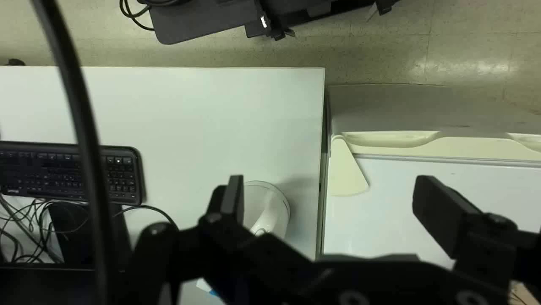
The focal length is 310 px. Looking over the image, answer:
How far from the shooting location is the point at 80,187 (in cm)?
92.4

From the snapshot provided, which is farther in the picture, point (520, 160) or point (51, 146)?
point (51, 146)

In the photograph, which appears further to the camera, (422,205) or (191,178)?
(191,178)

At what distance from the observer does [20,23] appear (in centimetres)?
153.3

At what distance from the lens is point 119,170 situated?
0.889 m

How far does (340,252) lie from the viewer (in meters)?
0.638

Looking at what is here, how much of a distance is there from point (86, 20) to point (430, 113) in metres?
1.594

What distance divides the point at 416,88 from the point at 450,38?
300 mm

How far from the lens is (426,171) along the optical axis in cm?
54.9

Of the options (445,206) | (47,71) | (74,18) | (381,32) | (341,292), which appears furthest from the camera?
(74,18)

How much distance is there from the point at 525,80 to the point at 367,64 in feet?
2.094

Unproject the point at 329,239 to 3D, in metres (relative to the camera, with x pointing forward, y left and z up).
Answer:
(0.639, -0.119, -0.177)

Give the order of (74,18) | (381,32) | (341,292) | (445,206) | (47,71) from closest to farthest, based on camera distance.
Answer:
(341,292)
(445,206)
(47,71)
(381,32)
(74,18)

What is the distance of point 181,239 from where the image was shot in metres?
0.109

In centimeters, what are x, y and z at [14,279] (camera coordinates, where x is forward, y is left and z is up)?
(97.4, 80.4, -39.4)

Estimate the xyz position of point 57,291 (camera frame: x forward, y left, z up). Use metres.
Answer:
(0.942, 0.647, -0.418)

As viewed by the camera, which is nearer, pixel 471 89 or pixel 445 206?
pixel 445 206

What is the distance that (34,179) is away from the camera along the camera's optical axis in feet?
3.089

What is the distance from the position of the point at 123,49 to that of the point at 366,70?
1165mm

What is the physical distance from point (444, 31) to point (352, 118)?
89.0 cm

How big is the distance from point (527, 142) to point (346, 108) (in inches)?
15.23

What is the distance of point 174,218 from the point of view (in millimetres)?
895

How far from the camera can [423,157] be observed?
21.40 inches
